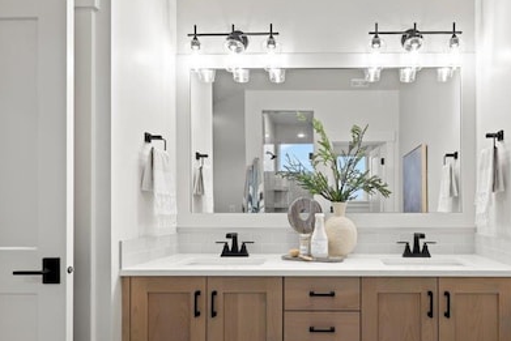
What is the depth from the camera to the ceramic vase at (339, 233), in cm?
273.5
